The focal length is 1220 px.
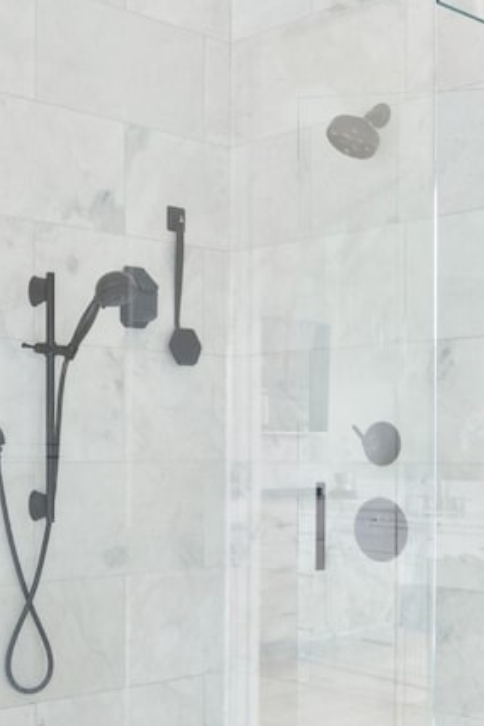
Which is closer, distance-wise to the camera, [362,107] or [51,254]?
[51,254]

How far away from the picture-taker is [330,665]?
178 centimetres

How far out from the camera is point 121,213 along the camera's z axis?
4.98 ft

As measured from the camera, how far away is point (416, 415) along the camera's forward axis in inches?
75.7

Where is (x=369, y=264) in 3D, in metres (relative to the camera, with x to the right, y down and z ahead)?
(0.19, -0.14, 1.85)

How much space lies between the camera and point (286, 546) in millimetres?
1712

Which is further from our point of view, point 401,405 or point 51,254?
point 401,405

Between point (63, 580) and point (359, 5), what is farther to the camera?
point (359, 5)

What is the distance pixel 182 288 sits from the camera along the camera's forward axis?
1.58 m

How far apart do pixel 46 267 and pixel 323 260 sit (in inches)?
18.2

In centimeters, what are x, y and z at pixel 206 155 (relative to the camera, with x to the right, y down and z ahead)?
(-5, -27, 161)

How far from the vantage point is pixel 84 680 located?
4.85ft

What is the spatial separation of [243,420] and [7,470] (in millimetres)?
358

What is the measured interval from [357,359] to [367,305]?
0.08 m

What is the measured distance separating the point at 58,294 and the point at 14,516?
273 millimetres

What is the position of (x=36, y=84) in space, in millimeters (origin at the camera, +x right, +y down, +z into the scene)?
(-249, -335, 1490)

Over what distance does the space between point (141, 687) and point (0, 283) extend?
1.76ft

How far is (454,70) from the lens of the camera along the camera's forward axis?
2.46 metres

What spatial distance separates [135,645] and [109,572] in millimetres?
103

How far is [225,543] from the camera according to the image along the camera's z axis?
63.9 inches

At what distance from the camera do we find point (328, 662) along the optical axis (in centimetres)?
178
